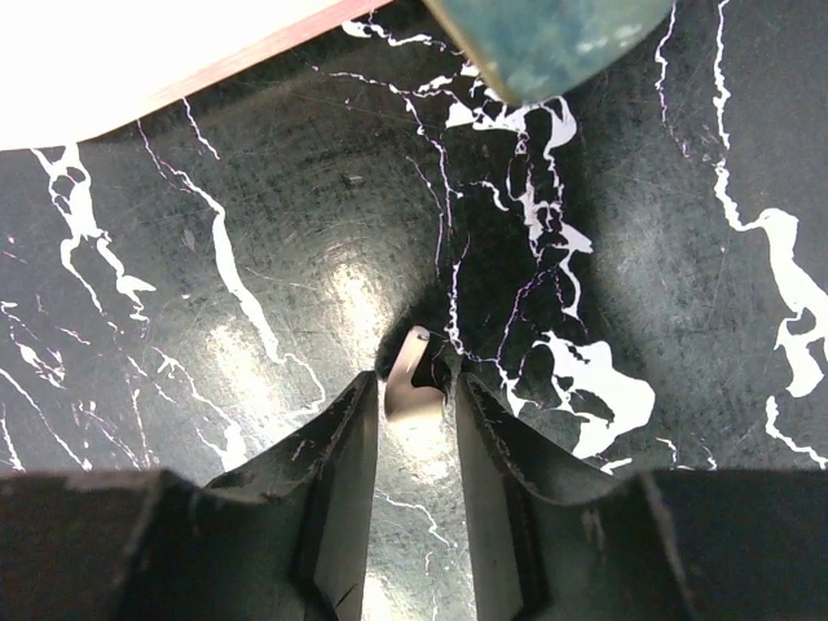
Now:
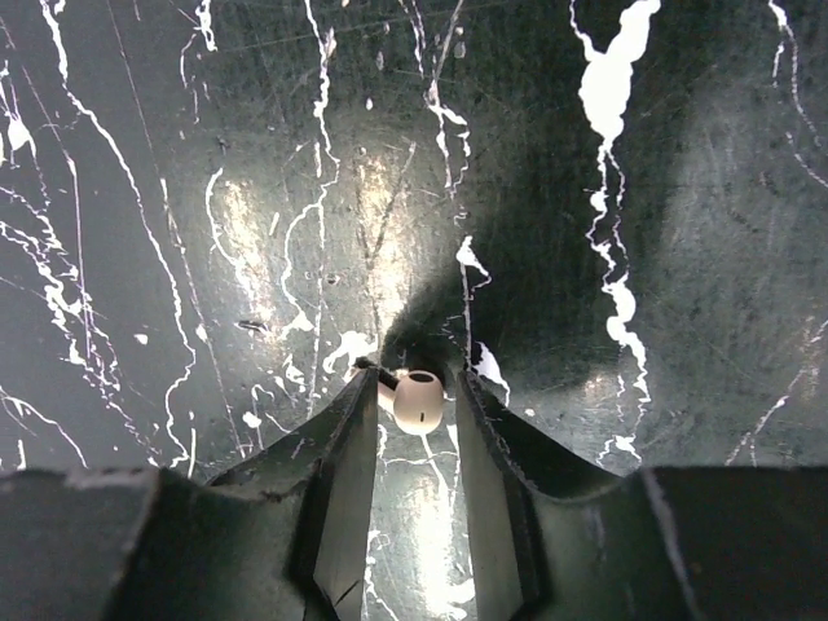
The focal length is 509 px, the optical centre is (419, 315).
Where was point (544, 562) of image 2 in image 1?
on the gripper
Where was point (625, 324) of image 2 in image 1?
hidden
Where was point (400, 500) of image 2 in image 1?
out of view
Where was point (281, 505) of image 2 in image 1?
on the gripper
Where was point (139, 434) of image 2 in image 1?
out of view
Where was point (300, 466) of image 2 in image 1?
on the gripper
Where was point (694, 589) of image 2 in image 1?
on the gripper
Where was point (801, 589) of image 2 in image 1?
on the gripper
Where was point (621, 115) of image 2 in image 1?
hidden
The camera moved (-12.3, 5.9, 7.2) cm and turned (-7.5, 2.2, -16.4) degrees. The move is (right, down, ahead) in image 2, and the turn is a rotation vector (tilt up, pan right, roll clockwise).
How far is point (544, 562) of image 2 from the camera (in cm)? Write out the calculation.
In image 1: it moves with the camera, so can't triangulate
Depth by eye ≈ 5.3 cm
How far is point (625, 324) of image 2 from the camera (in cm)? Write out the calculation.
In image 1: hidden, so can't triangulate
Depth by eye ≈ 13.2 cm
